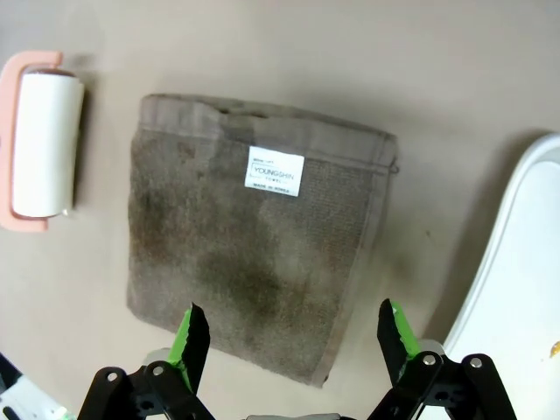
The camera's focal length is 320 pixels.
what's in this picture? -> A folded brown towel with a white label lies on a beige surface between a lint roller with a pink handle and a white tray, with black and green gripper fingers at the bottom edge.
Which one is closer up, the spot at pixel (263, 188) or the spot at pixel (263, 381)? -> The spot at pixel (263, 188), by the look of it.
The cloth located at (254, 270) — depth? A rough figure will do. -> I'd estimate 20 cm.
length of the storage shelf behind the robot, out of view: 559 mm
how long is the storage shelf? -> The storage shelf is 559 mm long.
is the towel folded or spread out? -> The towel is folded.
Where along the depth axis is the spot at pixel (387, 293), counting from the camera? A rough figure will do. -> It's 18 cm away.
Which is farther from the spot the photo was taken from, the spot at pixel (81, 191) or the spot at pixel (278, 187)? -> The spot at pixel (81, 191) is the farther one.
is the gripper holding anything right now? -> No, the gripper's fingers are apart with nothing held between them.
